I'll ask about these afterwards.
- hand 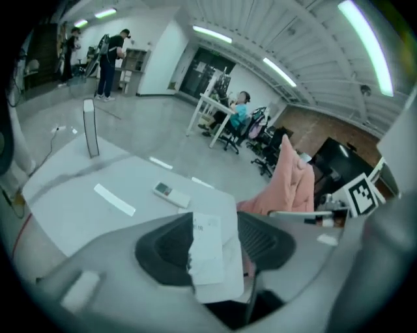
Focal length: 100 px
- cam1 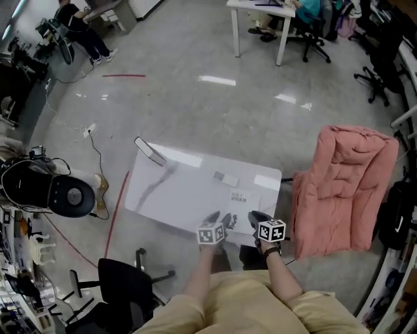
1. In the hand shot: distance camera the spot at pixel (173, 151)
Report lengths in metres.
1.3m
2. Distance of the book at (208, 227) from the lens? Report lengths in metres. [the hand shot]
0.4m
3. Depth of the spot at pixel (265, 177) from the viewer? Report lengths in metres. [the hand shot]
2.2m
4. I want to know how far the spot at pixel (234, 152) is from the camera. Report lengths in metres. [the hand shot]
2.3m
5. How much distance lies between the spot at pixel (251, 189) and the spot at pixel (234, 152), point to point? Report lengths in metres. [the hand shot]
1.0m
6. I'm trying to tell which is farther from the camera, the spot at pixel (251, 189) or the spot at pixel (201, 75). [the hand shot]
the spot at pixel (201, 75)
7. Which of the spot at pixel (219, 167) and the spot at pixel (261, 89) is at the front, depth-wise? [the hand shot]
the spot at pixel (219, 167)
